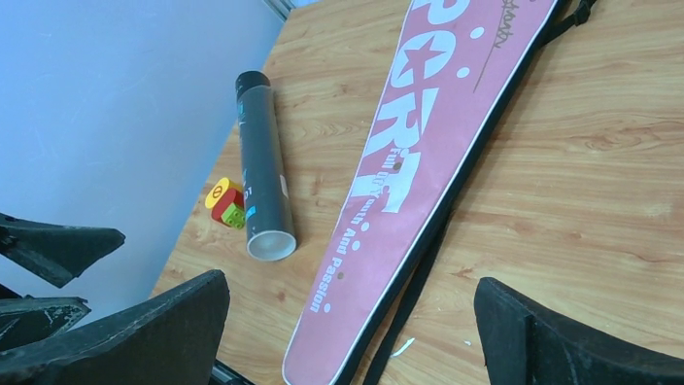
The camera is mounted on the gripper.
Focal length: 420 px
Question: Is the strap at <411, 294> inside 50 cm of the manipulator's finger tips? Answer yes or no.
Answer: Yes

